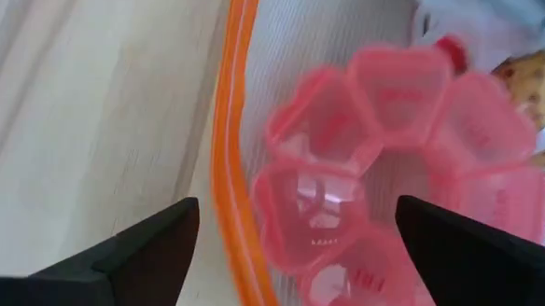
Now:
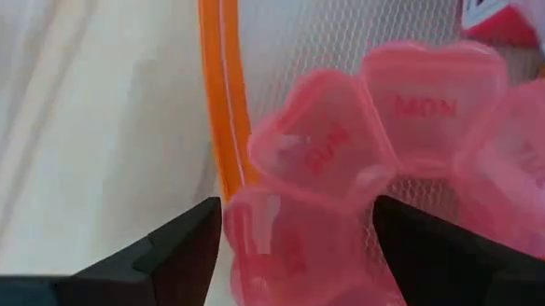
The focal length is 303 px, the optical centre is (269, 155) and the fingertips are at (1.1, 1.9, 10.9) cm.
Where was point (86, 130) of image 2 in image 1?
[67, 112]
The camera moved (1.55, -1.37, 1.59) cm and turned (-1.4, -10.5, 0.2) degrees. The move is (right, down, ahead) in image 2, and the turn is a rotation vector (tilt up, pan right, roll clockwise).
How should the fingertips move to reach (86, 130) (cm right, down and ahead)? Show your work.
Match in image 1: (67, 112)
Lens distortion: small
Corrected for the turn = (67, 112) rotated by (1.4, 10.5, -0.2) degrees = (139, 109)
Disparity in x = 139 - 86 = 53 px
Pixels from centre = 139 - 269 = -130 px
Depth = (focal length * move right - pixels from centre * move ahead) / disparity = (303 * 1.55 - (-130) * 1.59) / 53 = (469.65 - (-206.7)) / 53 = 676.35 / 53 = 12.8 cm
Right of the camera = (x - centre x) * depth / focal length = (86 - 269) * 12.8 / 303 = -7.7 cm
Down from the camera = (y - centre y) * depth / focal length = (130 - 155) * 12.8 / 303 = -1.1 cm
Offset = (right, down, depth) - fingertips = (-7.7, -1.1, 12.8) - (1.1, 1.9, 10.9) = (-8.8, -3.0, 1.9) cm
Between the fingers? no
